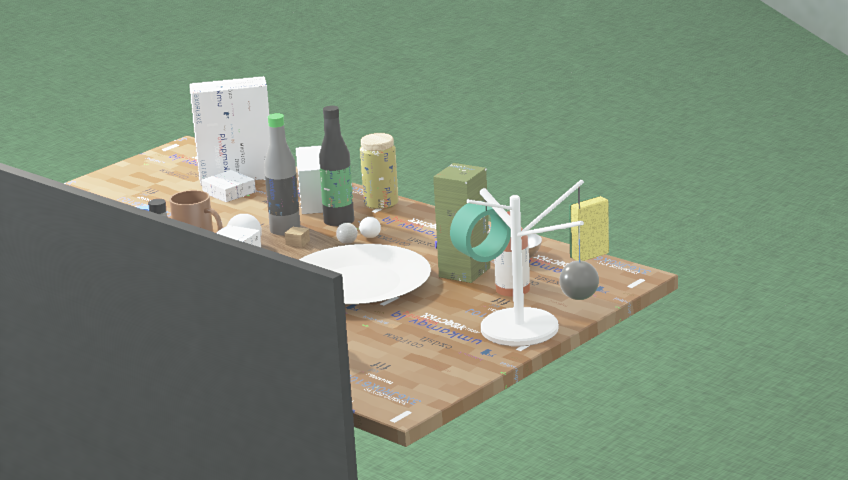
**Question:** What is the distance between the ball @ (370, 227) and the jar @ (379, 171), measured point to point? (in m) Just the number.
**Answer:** 0.16

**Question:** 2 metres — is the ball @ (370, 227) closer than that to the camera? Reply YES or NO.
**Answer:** NO

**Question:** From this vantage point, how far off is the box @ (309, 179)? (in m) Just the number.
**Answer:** 3.94

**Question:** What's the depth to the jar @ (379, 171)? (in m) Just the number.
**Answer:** 3.93

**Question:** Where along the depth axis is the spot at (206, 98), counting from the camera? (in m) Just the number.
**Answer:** 4.07

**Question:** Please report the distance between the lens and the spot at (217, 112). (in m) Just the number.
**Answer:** 4.09

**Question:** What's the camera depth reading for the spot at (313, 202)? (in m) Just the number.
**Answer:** 3.96

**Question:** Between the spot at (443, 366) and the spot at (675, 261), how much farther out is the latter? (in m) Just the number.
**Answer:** 2.43

